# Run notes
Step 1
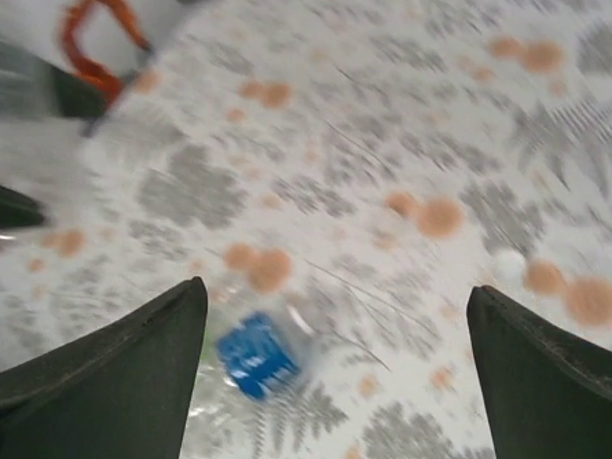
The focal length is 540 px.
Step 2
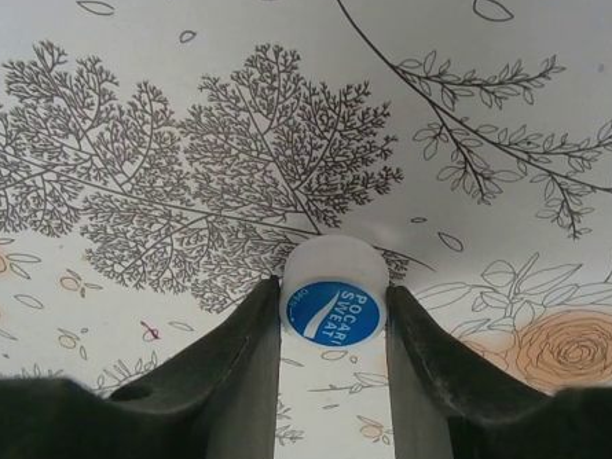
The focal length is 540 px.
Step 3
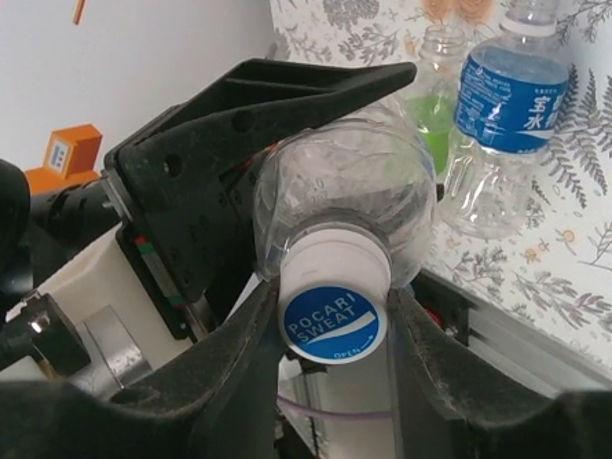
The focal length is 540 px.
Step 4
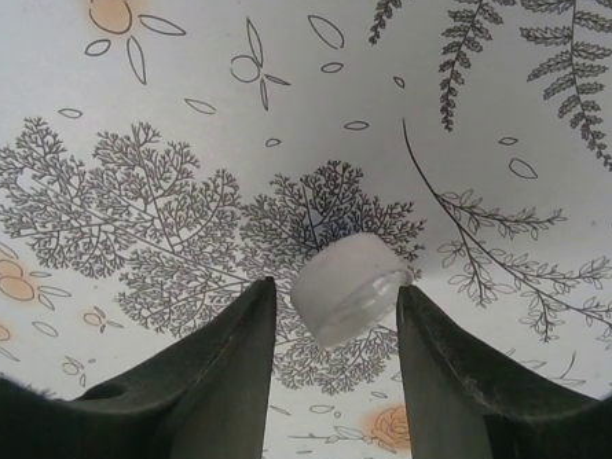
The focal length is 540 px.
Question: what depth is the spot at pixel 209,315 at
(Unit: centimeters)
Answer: 17.3

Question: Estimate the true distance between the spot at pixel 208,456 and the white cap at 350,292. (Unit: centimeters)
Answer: 6.4

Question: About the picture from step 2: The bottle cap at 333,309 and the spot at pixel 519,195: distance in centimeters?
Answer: 5.5

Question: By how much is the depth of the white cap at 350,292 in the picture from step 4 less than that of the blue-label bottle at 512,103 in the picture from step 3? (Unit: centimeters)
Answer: 17.5

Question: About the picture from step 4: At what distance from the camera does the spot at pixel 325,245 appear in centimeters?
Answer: 15.3

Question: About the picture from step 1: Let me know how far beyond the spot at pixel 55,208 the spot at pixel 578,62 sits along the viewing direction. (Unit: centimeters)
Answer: 27.4

